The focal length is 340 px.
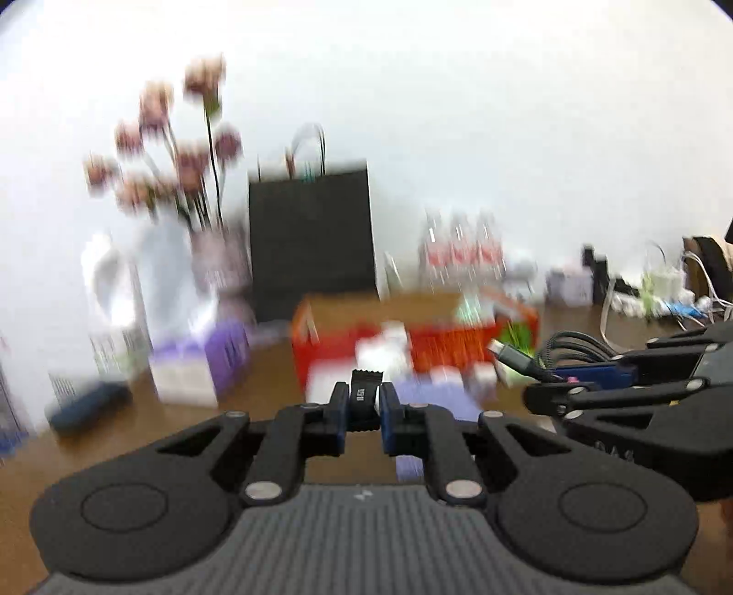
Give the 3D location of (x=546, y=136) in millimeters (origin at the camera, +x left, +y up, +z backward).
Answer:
(-457, 430, -699)

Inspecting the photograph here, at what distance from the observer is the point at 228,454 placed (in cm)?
7.2

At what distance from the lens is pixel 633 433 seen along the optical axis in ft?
0.276

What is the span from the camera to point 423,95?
688 mm

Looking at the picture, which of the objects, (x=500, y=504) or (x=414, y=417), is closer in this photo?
(x=500, y=504)

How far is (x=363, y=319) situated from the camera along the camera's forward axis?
0.628 m

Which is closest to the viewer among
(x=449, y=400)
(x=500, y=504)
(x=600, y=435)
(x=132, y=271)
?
(x=500, y=504)

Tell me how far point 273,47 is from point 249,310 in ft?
2.180

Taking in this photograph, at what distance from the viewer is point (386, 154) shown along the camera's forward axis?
2.372 feet

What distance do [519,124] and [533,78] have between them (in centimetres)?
16.0

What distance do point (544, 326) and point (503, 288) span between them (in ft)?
0.615

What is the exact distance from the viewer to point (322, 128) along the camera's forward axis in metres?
0.709

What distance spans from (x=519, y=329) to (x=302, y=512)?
420 millimetres

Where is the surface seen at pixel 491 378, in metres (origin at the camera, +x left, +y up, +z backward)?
(-0.152, -0.087, -0.388)

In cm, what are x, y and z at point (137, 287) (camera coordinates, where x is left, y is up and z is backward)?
(37.6, 3.1, -47.4)

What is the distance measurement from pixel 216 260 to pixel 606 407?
69.6cm

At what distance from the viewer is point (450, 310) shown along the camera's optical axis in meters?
0.632

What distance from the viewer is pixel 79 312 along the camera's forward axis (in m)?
0.811

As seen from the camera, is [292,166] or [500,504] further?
[292,166]

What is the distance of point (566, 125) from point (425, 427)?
934 millimetres

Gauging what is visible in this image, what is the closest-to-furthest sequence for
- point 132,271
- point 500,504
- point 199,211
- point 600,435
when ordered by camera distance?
1. point 500,504
2. point 600,435
3. point 132,271
4. point 199,211

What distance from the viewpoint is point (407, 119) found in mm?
703

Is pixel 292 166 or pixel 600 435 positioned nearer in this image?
pixel 600 435
